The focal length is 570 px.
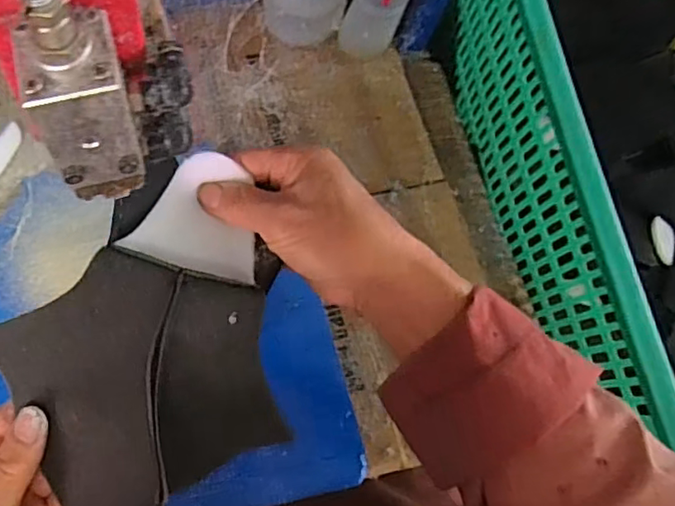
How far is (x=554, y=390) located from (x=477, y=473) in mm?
63

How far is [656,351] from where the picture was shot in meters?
0.420

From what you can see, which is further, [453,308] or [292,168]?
[292,168]

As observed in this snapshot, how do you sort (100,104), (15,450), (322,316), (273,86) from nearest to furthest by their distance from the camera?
1. (100,104)
2. (15,450)
3. (322,316)
4. (273,86)

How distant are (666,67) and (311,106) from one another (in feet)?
1.199

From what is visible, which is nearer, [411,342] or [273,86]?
[411,342]

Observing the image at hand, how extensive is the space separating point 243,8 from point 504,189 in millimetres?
302

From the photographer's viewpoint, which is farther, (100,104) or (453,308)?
(453,308)

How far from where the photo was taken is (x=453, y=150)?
2.005ft

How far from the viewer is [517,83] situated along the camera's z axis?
1.779 ft

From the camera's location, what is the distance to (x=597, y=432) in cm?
29.8

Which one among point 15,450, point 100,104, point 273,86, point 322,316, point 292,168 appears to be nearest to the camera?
point 100,104

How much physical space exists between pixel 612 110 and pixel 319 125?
29.1 centimetres

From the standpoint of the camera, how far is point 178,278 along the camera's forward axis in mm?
307

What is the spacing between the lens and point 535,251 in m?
0.550

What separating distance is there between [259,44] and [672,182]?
0.413 metres

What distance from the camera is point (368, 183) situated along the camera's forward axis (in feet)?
1.859

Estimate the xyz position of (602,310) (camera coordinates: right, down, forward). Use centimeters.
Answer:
(19.1, 4.5, 47.9)

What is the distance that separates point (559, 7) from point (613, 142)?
0.154m

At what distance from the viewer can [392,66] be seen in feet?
2.020

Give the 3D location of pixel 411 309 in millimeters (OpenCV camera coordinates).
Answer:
(36, 30, 310)

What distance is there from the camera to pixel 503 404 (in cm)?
29.6

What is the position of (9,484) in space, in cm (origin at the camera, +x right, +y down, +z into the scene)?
(-16.5, 11.8, 25.8)
